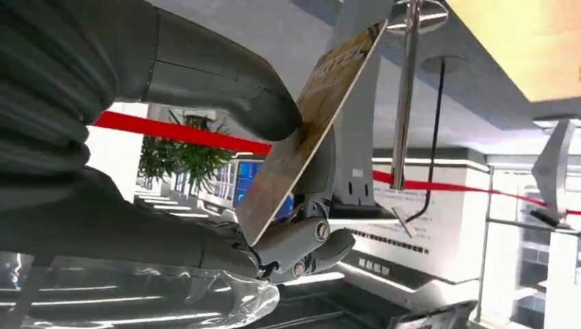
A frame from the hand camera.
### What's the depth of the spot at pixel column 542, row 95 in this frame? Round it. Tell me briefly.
Approximately 45 cm.

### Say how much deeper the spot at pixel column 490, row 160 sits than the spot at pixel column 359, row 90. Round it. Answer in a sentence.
I'd say 384 cm.

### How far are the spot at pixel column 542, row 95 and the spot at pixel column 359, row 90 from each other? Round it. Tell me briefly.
Around 78 cm.

